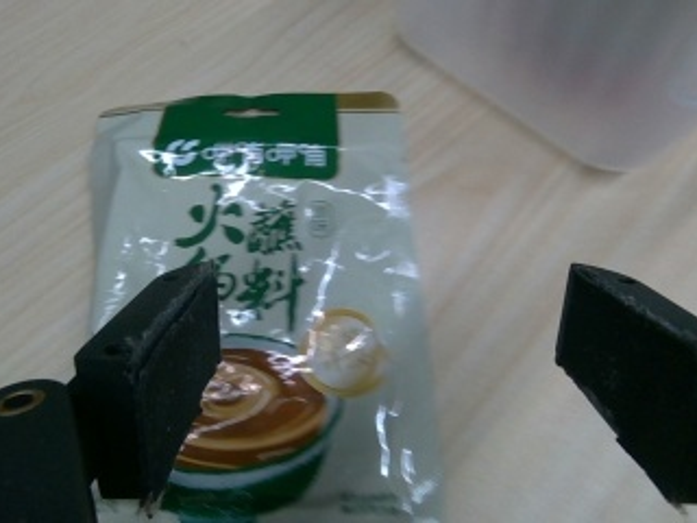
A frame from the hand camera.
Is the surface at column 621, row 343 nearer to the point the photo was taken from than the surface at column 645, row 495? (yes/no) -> Yes
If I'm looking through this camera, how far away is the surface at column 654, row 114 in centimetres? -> Approximately 19.2 cm
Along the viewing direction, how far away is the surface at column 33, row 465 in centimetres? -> Approximately 5.2 cm
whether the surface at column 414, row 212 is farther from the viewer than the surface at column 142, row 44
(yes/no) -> No
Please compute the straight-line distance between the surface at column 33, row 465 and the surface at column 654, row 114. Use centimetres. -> Approximately 22.8 cm
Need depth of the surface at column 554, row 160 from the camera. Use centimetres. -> Approximately 19.7 cm
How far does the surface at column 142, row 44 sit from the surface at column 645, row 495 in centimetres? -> Approximately 27.6 cm
